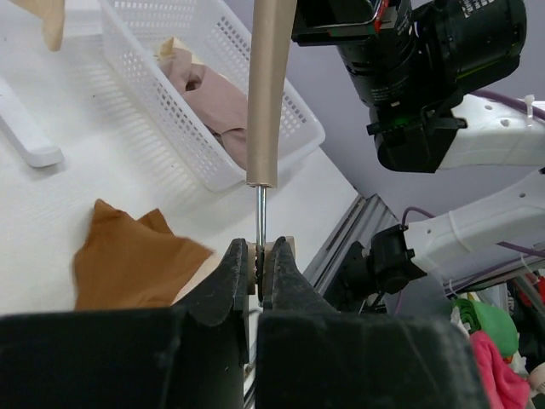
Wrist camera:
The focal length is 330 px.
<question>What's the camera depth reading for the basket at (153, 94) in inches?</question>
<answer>17.7</answer>
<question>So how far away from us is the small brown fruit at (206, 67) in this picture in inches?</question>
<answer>Not in the image</answer>
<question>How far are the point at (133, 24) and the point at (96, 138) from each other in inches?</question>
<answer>8.1</answer>
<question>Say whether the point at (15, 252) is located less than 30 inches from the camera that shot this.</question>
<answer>Yes</answer>
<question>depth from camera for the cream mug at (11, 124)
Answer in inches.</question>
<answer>Not visible</answer>
